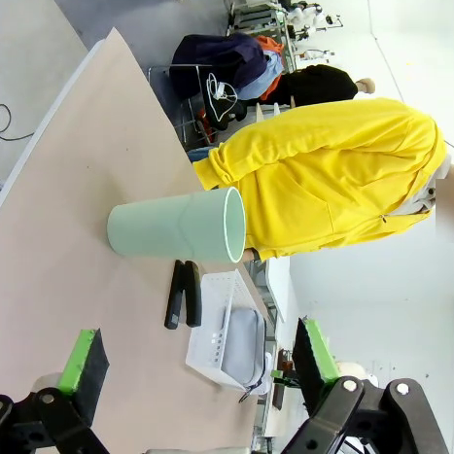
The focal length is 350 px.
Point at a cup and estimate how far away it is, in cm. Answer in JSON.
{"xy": [173, 224], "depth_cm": 39.3}
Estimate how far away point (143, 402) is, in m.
0.500
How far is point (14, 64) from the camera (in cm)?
124.2
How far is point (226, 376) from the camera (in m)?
0.668
